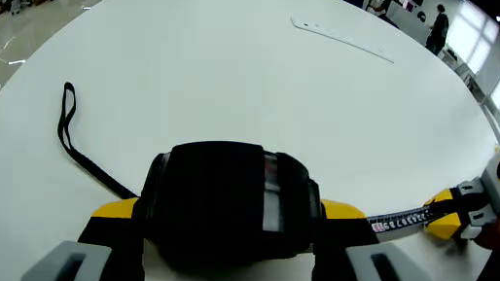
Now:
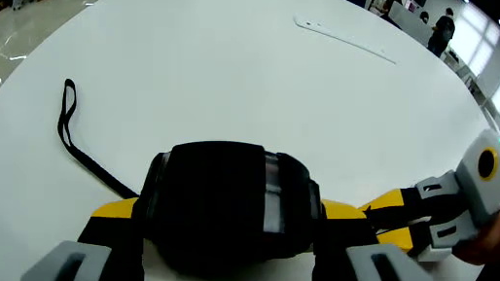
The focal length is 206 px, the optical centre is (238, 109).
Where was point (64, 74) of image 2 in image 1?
[63, 77]
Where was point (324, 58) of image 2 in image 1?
[322, 59]
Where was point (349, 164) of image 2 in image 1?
[348, 163]
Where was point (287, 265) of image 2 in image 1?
[287, 266]
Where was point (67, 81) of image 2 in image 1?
[66, 84]
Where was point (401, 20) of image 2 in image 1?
[398, 20]
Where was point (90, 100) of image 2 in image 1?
[90, 103]
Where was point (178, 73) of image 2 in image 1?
[176, 75]
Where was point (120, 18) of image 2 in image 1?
[118, 22]
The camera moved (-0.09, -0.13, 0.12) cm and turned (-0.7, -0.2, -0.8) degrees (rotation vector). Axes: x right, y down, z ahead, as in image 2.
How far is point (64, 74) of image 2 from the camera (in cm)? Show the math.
In image 1: (63, 77)
Lens distortion: too large to triangulate
Depth by eye: about 18.0 cm
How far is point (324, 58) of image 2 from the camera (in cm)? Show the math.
In image 1: (322, 59)
Lens distortion: too large to triangulate
Depth by eye: about 30.3 cm
